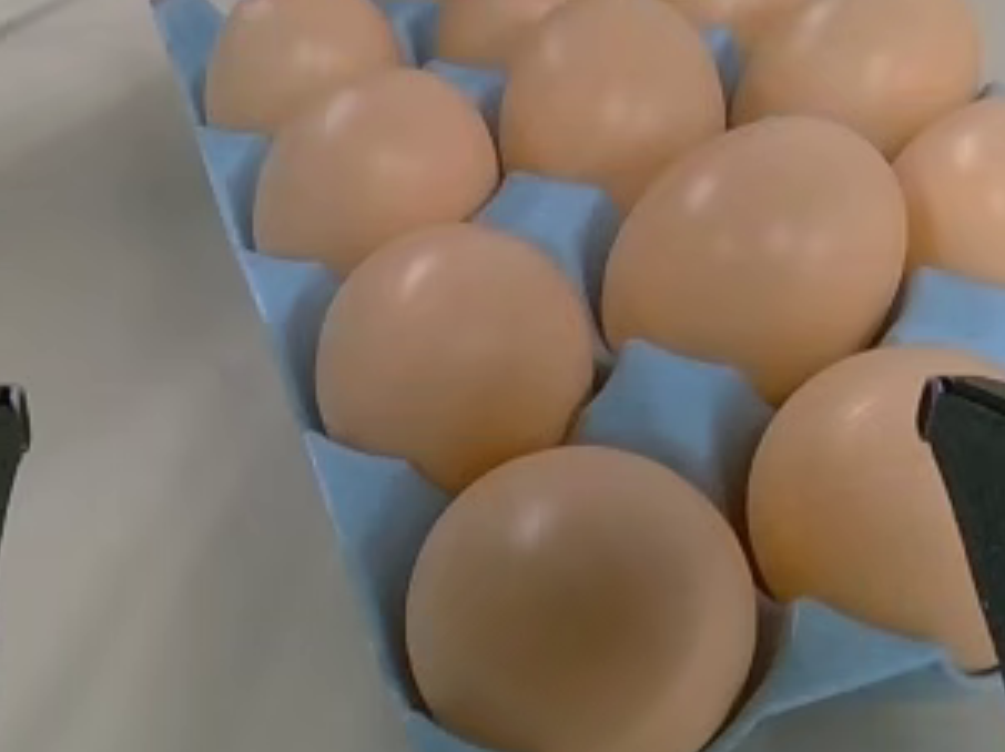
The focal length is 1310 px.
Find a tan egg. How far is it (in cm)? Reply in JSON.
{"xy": [584, 597], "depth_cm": 14.2}
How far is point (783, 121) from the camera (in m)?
0.197
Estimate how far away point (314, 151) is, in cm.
21.8
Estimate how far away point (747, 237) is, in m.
0.187
